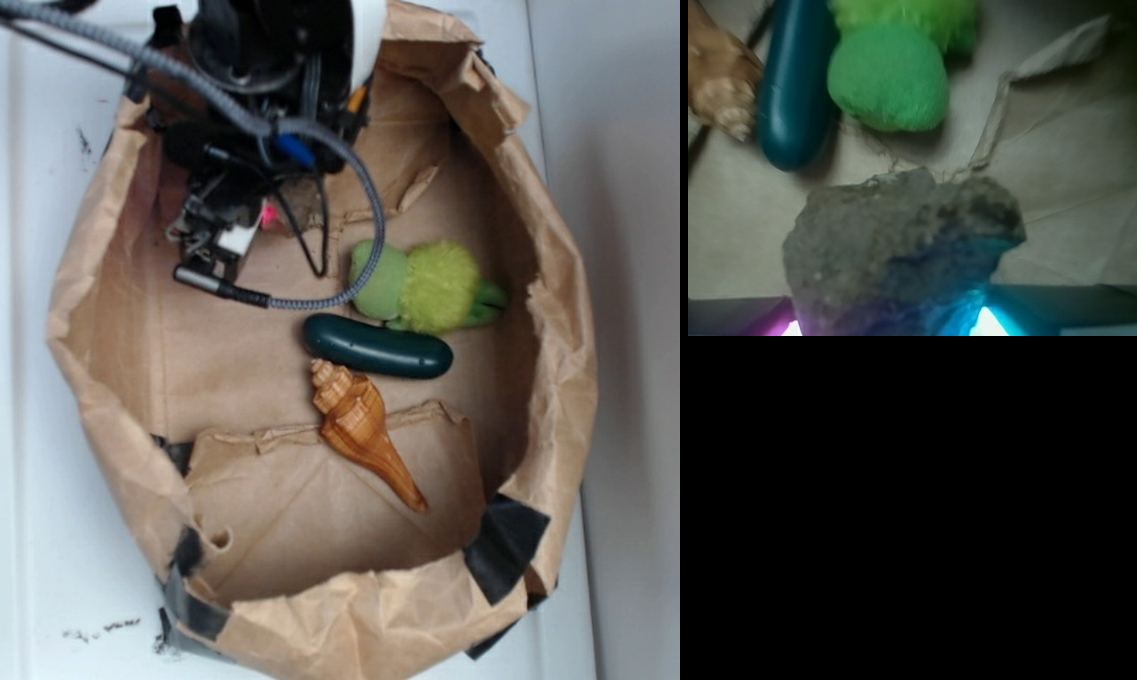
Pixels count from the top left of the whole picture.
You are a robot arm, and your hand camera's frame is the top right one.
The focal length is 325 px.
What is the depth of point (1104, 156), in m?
0.097
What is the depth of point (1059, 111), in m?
0.097
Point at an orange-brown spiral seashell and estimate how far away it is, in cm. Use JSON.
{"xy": [712, 66], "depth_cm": 10.1}
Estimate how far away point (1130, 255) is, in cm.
9.6
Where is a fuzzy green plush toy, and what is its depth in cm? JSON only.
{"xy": [892, 51], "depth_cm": 8.5}
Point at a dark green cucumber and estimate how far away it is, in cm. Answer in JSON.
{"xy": [795, 66], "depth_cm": 10.2}
